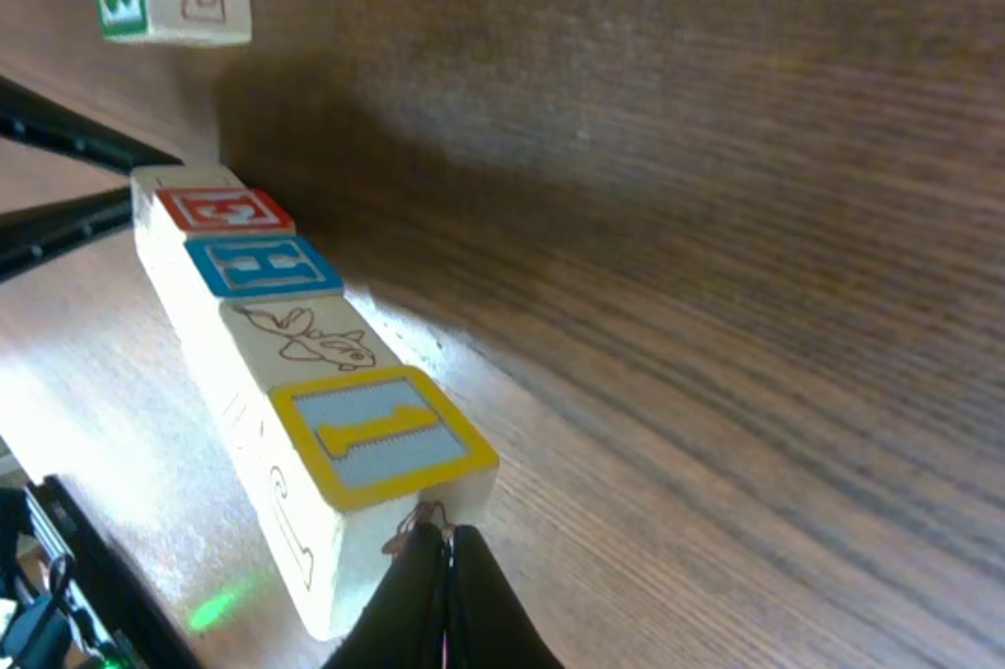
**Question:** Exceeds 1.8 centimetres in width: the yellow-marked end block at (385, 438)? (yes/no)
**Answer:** yes

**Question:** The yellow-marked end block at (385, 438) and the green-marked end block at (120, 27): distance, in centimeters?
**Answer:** 14 centimetres

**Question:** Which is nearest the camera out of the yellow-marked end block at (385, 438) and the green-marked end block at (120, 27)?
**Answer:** the yellow-marked end block

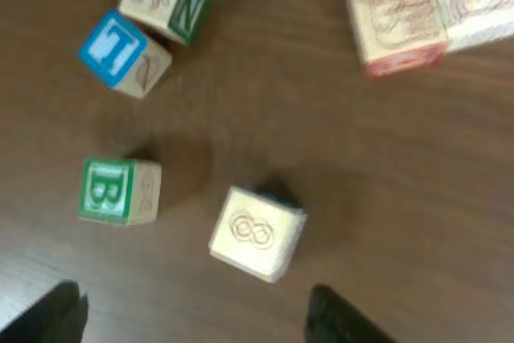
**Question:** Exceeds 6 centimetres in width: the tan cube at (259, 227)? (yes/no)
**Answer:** no

